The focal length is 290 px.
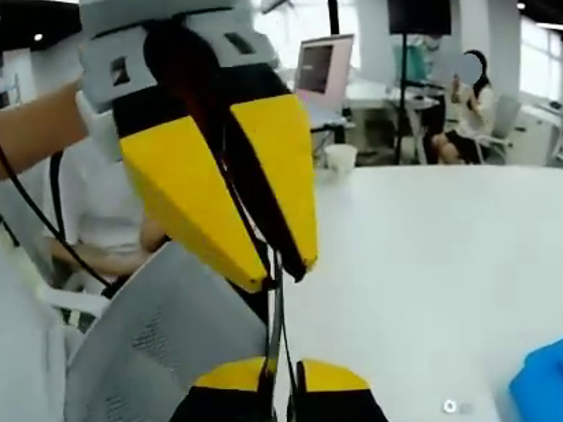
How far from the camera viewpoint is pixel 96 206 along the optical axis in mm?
613

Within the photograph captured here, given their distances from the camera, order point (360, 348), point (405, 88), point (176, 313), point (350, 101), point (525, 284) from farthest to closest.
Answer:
point (350, 101)
point (405, 88)
point (525, 284)
point (360, 348)
point (176, 313)

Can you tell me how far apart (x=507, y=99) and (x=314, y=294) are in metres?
2.443

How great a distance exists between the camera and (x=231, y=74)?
3.36 inches

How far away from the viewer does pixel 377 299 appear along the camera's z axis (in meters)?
0.356

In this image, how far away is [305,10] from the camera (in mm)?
3434

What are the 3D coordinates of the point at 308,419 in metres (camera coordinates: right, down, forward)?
(0.007, 0.054, 0.061)

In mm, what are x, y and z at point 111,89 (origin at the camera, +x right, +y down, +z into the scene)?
(-55, -40, 76)

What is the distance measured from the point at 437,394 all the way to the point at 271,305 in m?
0.236

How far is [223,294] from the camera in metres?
0.296

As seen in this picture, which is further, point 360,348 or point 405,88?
point 405,88

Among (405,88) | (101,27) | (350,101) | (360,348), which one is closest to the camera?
(101,27)

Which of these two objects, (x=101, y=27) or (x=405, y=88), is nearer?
(x=101, y=27)

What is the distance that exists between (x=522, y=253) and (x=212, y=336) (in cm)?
52.8

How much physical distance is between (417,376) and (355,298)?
137 mm

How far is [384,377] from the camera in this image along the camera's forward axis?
0.842 feet

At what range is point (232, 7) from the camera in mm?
116

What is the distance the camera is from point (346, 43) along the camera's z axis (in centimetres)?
64.6

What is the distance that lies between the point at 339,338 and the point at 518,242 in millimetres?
414

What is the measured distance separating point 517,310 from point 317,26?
429.9cm

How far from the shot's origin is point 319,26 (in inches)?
139.55

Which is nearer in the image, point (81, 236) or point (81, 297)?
point (81, 297)

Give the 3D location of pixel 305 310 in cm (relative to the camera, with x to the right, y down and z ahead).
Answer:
(3.1, 12.7, 35.3)
